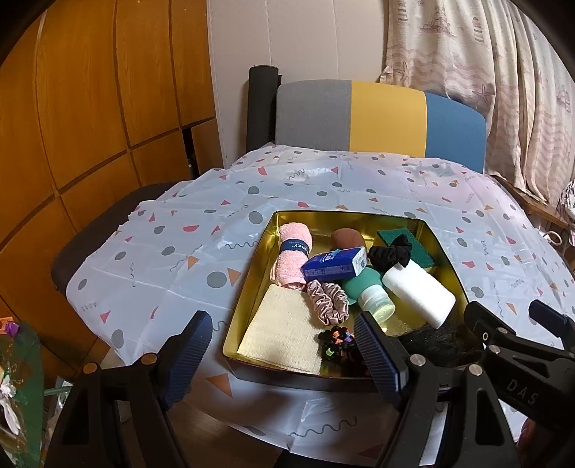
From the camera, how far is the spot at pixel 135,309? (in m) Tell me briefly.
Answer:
In camera coordinates, the spot at pixel 135,309 has a depth of 0.275 metres.
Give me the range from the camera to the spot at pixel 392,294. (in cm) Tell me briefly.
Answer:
In camera coordinates, the spot at pixel 392,294 has a depth of 26.4 centimetres.
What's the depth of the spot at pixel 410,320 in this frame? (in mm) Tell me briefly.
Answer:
The range from the camera to the spot at pixel 410,320 is 232 millimetres.
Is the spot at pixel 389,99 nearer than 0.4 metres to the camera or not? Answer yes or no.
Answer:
no
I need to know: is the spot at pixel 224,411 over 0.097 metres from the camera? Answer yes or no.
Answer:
yes
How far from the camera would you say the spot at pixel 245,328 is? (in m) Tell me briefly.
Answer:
The estimated depth of the spot at pixel 245,328 from the camera is 0.245 metres.
